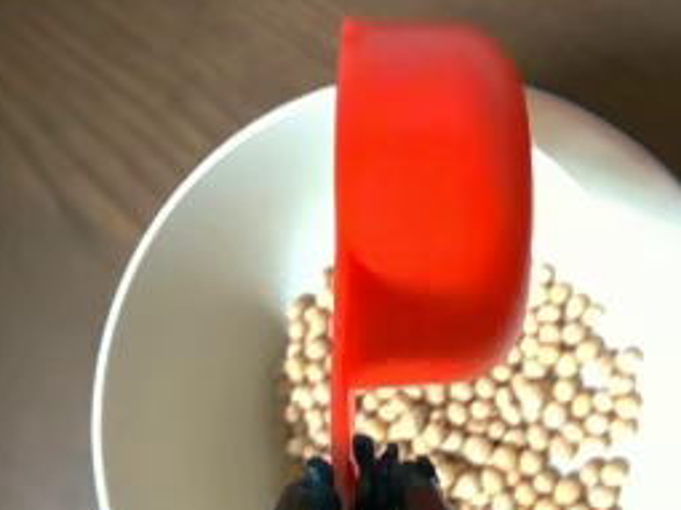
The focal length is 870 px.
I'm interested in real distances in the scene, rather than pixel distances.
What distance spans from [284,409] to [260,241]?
0.056 meters

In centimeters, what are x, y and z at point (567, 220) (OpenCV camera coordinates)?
(6.3, -1.0, 24.2)

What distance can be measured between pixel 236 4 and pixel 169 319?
0.167 m

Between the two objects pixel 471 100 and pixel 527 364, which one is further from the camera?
pixel 527 364

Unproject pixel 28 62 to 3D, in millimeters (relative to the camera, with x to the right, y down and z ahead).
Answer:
(-145, -90, 400)

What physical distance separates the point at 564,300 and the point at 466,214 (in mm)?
148

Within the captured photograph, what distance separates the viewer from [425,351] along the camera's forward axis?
4.41 inches

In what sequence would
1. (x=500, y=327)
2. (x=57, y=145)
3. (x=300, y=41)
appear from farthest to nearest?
1. (x=57, y=145)
2. (x=300, y=41)
3. (x=500, y=327)

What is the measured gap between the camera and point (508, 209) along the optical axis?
0.116 m

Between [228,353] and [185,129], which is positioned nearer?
[228,353]

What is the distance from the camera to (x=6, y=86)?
403 mm

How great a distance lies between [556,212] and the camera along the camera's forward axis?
243 mm

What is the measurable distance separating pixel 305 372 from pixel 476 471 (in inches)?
2.39

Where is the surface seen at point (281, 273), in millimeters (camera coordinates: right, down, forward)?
(-19, 6, 274)

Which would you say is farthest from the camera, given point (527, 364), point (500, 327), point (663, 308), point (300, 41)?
point (300, 41)

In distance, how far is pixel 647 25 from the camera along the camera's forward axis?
29.6 cm

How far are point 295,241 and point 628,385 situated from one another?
106 millimetres

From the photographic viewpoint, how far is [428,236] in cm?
11.3

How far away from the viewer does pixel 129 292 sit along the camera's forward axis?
0.237 meters

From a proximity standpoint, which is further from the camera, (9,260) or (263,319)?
(9,260)

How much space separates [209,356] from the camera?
0.263 meters

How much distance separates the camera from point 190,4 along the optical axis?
37.0 cm
